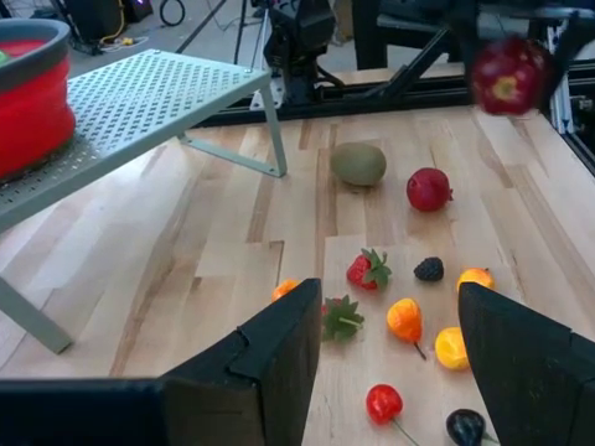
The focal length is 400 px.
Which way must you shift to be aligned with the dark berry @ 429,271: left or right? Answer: right
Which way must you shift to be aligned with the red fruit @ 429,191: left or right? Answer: right
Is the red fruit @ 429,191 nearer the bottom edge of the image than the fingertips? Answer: no
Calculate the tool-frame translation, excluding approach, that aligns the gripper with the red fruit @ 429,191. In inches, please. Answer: right by 2.7, then down by 2.1
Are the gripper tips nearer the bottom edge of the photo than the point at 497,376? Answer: no
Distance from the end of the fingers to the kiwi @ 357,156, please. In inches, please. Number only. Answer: 14.7
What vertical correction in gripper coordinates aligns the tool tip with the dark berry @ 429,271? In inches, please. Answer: down by 4.2
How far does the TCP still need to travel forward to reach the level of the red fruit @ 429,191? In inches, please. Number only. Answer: 12.4
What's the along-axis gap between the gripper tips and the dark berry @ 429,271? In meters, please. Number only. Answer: 0.232
